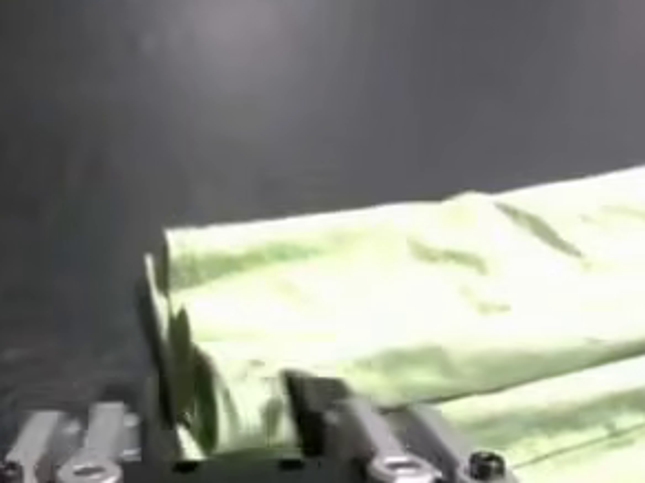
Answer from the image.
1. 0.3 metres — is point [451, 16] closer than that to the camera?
no
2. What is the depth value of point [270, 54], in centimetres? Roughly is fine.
About 47 centimetres from the camera.
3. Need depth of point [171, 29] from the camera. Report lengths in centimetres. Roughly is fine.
Roughly 49 centimetres from the viewpoint.
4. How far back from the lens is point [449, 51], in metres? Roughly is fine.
Maybe 0.49 metres.
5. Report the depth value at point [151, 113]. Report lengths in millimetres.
Roughly 415 millimetres.
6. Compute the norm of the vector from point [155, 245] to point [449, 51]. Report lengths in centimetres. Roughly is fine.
About 25 centimetres, straight-line.
